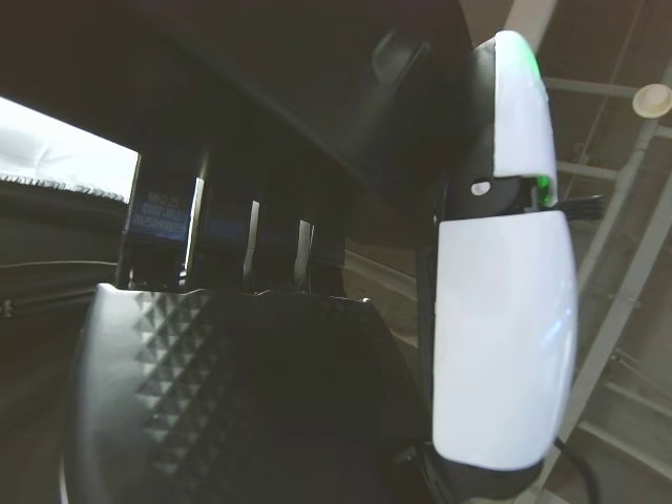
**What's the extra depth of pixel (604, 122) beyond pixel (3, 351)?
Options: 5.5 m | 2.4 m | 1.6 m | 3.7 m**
1.6 m

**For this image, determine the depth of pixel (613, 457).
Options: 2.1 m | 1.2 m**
2.1 m

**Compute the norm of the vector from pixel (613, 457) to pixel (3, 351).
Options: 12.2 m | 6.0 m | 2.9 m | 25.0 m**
2.9 m

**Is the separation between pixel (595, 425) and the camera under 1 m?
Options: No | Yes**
No

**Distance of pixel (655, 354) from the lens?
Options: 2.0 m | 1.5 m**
2.0 m

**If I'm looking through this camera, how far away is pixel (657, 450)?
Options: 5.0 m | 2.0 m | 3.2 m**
2.0 m

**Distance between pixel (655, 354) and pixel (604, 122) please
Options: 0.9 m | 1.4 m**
1.4 m

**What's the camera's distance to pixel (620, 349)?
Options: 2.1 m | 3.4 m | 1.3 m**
2.1 m

